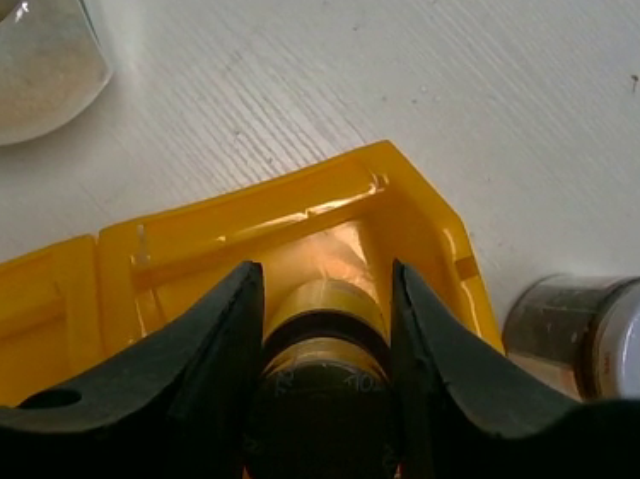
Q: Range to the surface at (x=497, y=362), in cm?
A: 9.1 cm.
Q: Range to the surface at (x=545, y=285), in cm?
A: 29.0 cm.
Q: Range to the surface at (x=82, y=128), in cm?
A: 28.5 cm.
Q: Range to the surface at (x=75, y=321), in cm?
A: 21.8 cm.
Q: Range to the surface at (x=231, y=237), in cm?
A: 24.8 cm.
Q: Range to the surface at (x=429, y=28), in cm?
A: 30.6 cm.
